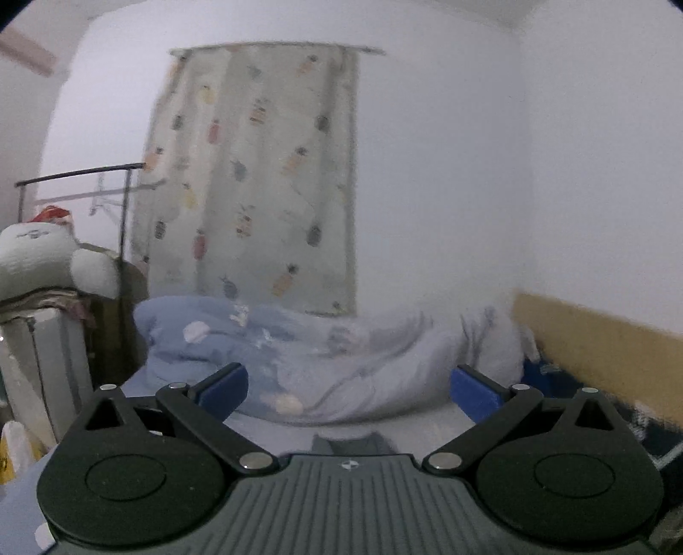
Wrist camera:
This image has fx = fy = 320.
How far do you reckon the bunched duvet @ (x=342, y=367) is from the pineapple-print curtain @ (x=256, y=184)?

36.5 inches

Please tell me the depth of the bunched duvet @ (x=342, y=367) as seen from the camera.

41.2 inches

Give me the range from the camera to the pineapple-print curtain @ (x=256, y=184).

55.3 inches

